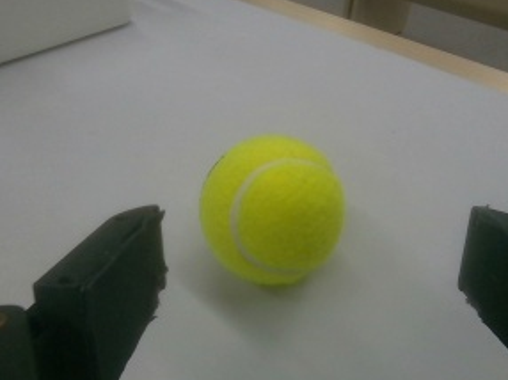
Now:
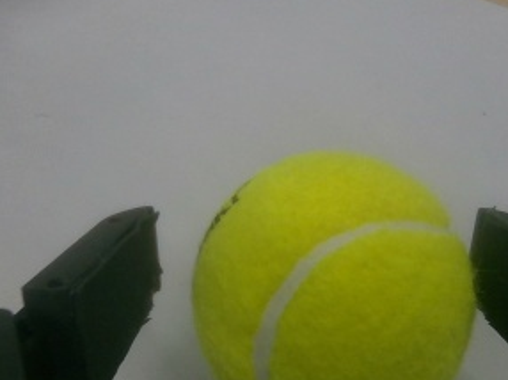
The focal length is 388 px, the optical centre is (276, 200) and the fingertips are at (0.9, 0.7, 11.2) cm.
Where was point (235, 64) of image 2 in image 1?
[226, 98]
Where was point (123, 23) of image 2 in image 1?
[144, 70]
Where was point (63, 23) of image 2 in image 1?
[100, 71]
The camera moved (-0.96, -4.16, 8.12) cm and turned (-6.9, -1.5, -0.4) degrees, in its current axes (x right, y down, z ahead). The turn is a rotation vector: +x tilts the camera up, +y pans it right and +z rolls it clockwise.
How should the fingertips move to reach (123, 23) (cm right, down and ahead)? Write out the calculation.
Match in image 1: (144, 70)
Lens distortion: small
Without the rotation = (144, 70) rotated by (6.9, 1.5, 0.4) degrees = (150, 16)
Disparity in x = 150 - 123 = 27 px
Pixels from centre = 150 - 276 = -126 px
Depth = (focal length * move right - pixels from centre * move ahead) / disparity = (388 * (-0.96) - (-126) * 8.12) / 27 = (-372.48 - (-1023.12)) / 27 = 650.64 / 27 = 24.1 cm
Right of the camera = (x - centre x) * depth / focal length = (123 - 276) * 24.1 / 388 = -9.5 cm
Down from the camera = (y - centre y) * depth / focal length = (23 - 200) * 24.1 / 388 = -11.0 cm
Offset = (right, down, depth) - fingertips = (-9.5, -11.0, 24.1) - (0.9, 0.7, 11.2) = (-10.4, -11.7, 12.9) cm
Between the fingers? no
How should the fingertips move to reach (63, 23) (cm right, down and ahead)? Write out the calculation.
Match in image 1: (100, 71)
Lens distortion: small
Without the rotation = (100, 71) rotated by (6.9, 1.5, 0.4) degrees = (105, 17)
Disparity in x = 105 - 63 = 42 px
Pixels from centre = 105 - 276 = -171 px
Depth = (focal length * move right - pixels from centre * move ahead) / disparity = (388 * (-0.96) - (-171) * 8.12) / 42 = (-372.48 - (-1388.52)) / 42 = 1016.04 / 42 = 24.2 cm
Right of the camera ~ -13.4 cm
Down from the camera ~ -11.2 cm
Offset = (right, down, depth) - fingertips = (-13.4, -11.2, 24.2) - (0.9, 0.7, 11.2) = (-14.3, -11.9, 13.0) cm
Between the fingers? no
